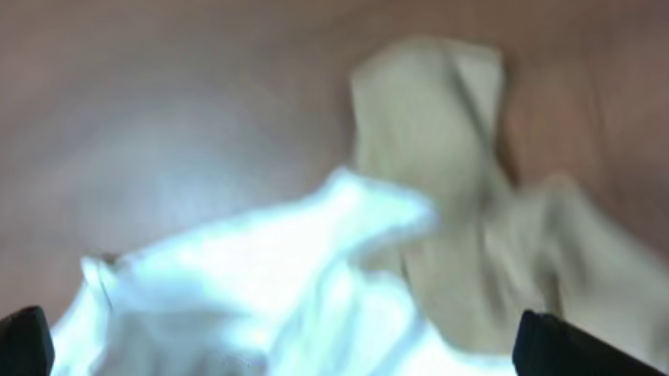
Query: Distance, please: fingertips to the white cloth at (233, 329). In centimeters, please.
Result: Approx. 17.9cm.
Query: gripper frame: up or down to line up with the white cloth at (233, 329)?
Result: Down.
